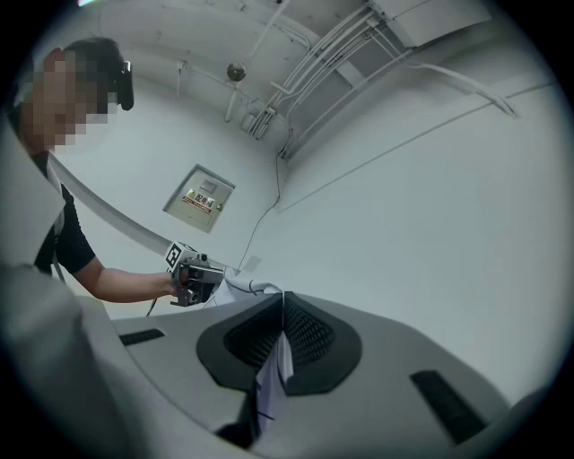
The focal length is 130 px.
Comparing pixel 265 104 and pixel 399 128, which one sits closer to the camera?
pixel 399 128

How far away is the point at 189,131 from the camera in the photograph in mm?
1083

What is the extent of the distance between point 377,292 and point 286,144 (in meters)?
1.759

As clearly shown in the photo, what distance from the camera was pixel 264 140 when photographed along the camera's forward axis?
5.180 ft

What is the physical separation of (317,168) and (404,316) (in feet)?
3.713

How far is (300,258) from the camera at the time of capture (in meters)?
0.766

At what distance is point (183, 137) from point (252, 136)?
837 mm

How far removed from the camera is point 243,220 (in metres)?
1.276

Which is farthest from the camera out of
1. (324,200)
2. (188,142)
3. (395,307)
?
(188,142)

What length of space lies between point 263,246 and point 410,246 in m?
1.098

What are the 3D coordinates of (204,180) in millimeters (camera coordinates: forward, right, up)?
(1165, -835, 469)

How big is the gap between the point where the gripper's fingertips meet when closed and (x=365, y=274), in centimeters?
45.2

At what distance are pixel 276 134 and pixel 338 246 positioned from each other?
157.7 cm

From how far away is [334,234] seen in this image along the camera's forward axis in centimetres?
64.9

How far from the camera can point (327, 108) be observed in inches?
43.14

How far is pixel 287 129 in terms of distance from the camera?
1397mm

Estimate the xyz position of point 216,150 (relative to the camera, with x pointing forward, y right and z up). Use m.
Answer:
(1.240, -0.791, 0.846)

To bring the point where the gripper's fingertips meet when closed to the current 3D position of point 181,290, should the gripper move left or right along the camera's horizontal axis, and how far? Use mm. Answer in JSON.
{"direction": "left", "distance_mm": 237}

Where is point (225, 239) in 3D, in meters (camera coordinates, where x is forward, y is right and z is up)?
(1.149, -0.578, -0.105)

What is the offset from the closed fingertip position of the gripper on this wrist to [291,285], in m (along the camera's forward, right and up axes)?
(0.605, 0.019, -0.264)

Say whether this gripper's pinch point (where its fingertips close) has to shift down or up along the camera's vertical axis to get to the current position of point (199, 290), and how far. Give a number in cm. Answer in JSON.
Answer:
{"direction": "down", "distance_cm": 9.2}

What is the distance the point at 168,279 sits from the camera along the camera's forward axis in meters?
0.238

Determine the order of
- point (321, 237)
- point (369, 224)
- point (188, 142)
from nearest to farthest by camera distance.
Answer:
point (369, 224)
point (321, 237)
point (188, 142)

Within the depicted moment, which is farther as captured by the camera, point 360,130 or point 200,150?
point 200,150

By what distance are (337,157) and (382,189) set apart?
0.529m

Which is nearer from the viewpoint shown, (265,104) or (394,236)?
(394,236)

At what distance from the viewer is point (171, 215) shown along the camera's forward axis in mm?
948
